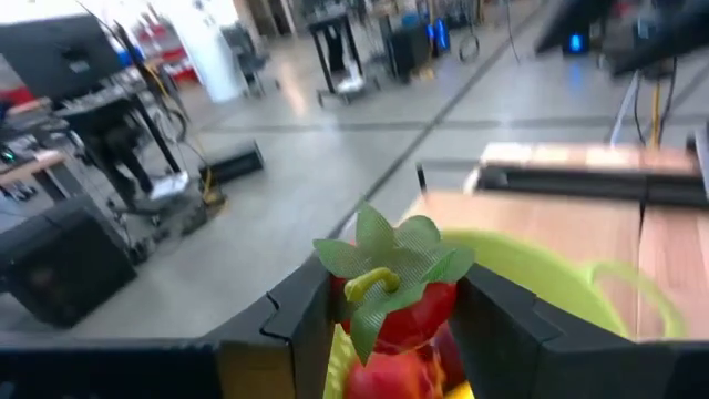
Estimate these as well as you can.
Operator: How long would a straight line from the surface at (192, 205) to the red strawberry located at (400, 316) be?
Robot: 3.12 meters
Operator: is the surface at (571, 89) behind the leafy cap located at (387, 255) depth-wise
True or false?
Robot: True
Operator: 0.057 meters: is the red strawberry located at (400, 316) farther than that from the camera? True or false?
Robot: True
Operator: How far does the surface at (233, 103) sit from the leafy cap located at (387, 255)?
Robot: 5.66 meters
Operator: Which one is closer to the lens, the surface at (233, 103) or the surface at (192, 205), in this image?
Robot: The surface at (192, 205)
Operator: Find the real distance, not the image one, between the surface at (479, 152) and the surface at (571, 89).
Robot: 1.20 meters
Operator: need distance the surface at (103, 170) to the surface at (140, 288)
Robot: 1.26 meters
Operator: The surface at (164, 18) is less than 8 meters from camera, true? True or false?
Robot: True
